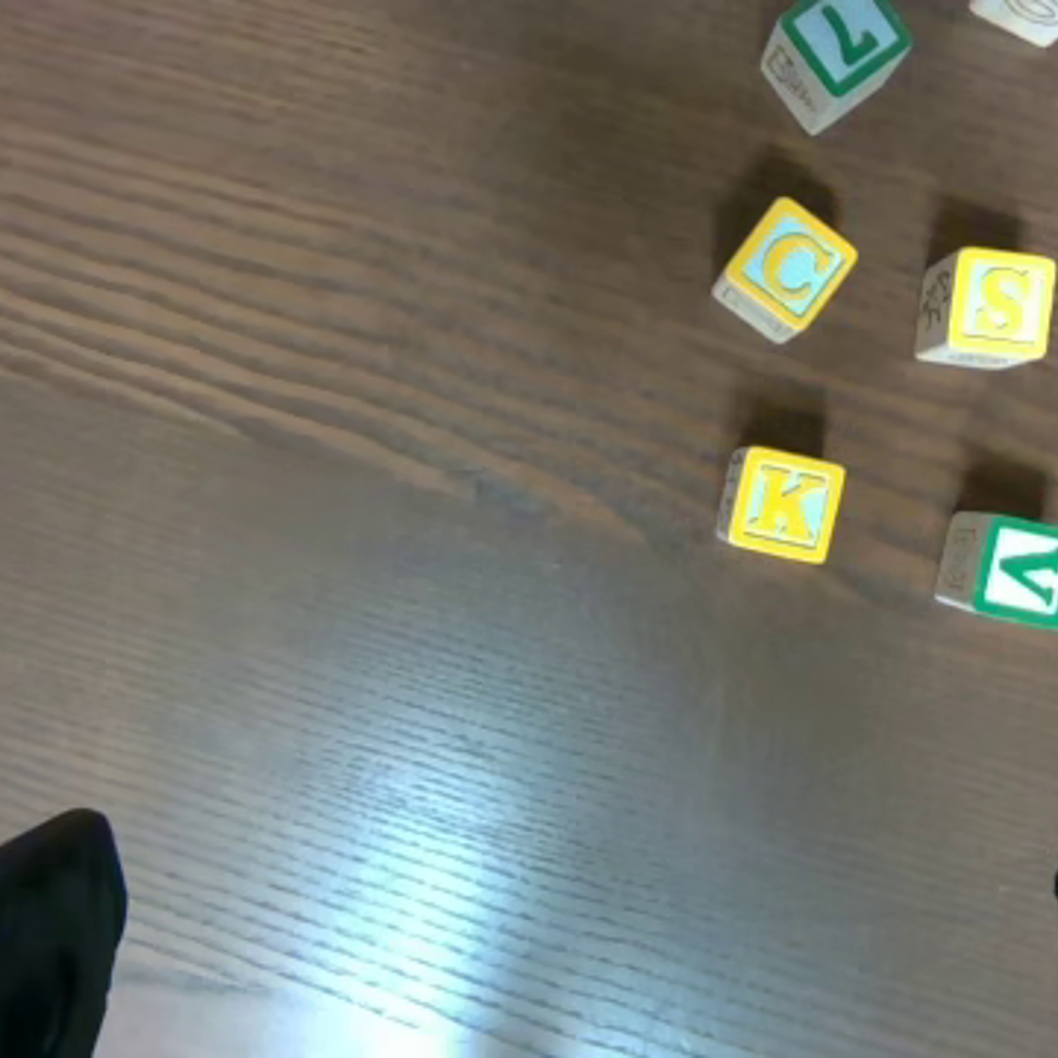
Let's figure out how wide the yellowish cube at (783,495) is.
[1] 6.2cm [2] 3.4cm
[2] 3.4cm
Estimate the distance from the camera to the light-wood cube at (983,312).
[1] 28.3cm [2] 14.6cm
[1] 28.3cm
